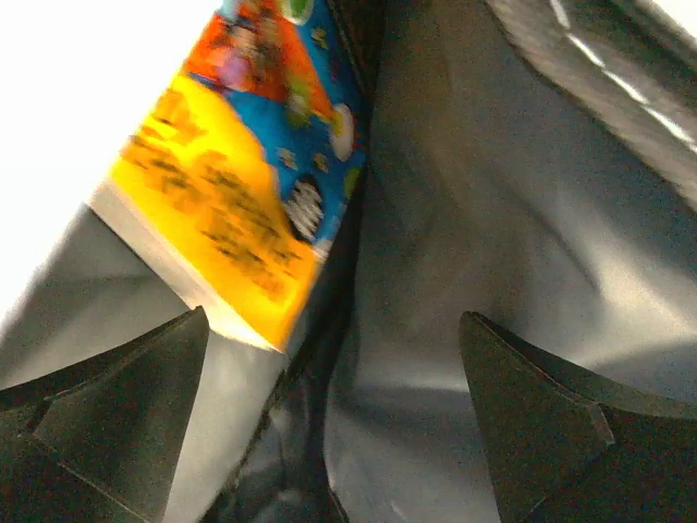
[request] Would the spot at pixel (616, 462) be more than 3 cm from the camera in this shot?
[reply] yes
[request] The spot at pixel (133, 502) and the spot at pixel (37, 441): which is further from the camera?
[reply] spot at pixel (133, 502)
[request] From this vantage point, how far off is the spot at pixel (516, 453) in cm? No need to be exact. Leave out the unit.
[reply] 10
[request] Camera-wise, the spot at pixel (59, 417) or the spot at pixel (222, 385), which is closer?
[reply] spot at pixel (59, 417)
